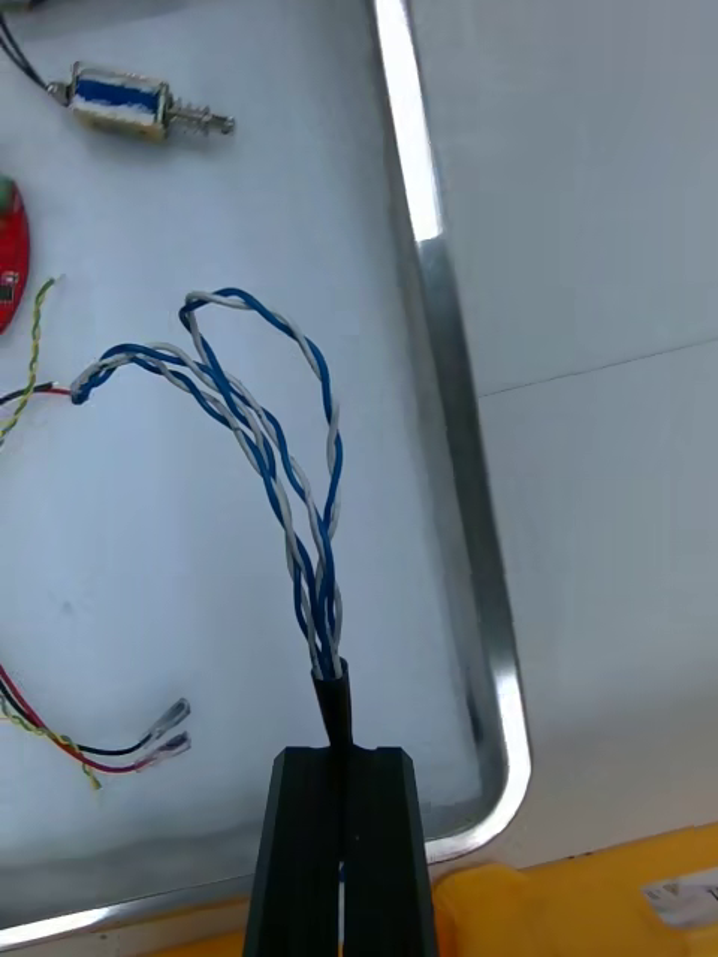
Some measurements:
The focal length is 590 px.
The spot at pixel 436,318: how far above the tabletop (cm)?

2.7

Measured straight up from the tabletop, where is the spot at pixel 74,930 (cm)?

2.2

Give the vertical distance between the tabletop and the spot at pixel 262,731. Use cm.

0.0

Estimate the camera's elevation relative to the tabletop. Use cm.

22.5

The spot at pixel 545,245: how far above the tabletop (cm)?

0.0

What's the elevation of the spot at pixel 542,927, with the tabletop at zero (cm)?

3.0

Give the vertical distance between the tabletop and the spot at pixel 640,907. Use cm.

3.1

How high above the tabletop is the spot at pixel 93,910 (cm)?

2.2

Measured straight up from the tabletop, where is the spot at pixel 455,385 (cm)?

2.7

